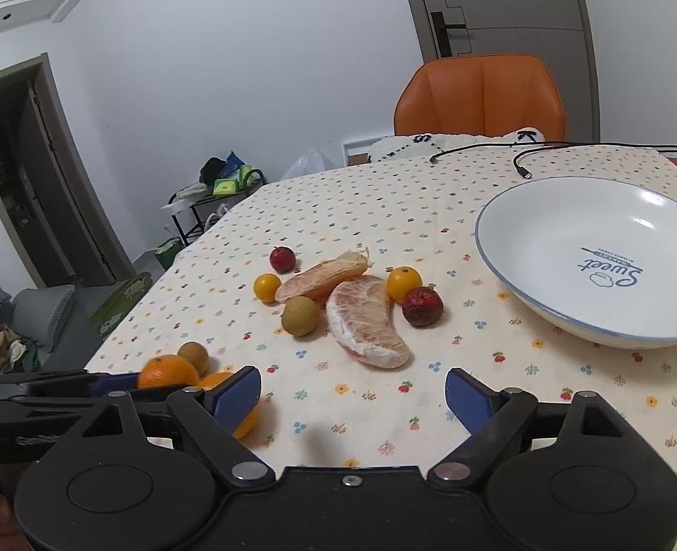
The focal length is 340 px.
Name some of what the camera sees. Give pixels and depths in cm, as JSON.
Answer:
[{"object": "white blue-rimmed bowl", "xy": [527, 279], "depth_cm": 21.5}]

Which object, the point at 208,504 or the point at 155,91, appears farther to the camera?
the point at 155,91

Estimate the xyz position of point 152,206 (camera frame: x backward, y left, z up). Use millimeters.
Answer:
(-2344, 1425, 533)

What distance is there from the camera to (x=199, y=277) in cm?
37.6

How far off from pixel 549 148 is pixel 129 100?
2496mm

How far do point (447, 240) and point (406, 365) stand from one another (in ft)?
0.468

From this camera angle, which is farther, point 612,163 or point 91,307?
point 91,307

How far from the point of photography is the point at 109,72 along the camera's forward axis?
1.738m

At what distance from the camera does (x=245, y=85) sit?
5.554 ft

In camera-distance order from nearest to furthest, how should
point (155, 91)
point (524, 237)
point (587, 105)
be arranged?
1. point (524, 237)
2. point (587, 105)
3. point (155, 91)

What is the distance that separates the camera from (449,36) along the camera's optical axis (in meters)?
1.300

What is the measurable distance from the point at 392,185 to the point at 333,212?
0.094 meters

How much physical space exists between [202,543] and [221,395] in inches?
2.77

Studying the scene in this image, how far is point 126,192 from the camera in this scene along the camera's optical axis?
231.9 cm

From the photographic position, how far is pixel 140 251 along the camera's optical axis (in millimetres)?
2610

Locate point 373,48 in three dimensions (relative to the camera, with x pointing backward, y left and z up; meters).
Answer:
(-1.443, -0.161, 1.126)

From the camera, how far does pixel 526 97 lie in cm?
70.6

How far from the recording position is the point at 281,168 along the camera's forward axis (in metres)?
1.951
